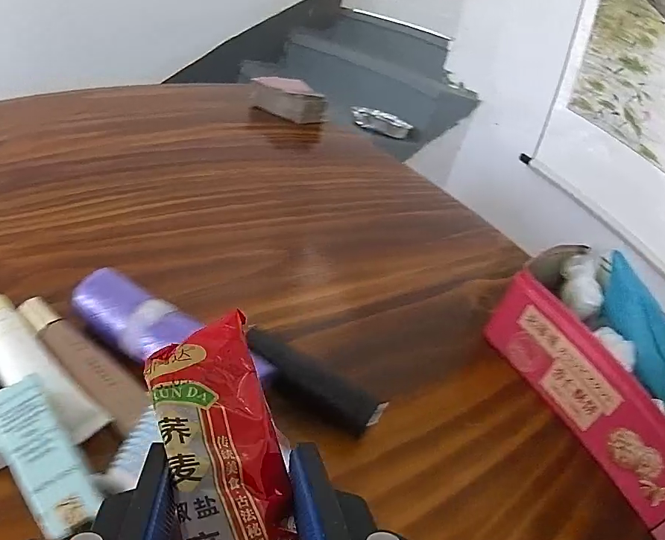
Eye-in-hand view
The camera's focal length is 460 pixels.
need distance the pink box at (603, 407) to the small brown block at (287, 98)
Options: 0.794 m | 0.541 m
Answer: 0.541 m
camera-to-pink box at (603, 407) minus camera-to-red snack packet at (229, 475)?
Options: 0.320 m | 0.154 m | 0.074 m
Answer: 0.154 m
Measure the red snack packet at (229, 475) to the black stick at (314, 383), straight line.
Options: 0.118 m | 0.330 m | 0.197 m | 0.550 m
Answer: 0.118 m
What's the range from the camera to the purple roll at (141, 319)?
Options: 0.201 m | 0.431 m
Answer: 0.201 m
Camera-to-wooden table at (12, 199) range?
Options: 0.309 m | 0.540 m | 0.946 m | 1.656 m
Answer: 0.309 m
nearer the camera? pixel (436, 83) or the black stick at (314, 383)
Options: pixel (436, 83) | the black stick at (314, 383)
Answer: the black stick at (314, 383)
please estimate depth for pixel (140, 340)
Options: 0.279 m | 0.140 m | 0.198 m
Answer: 0.198 m
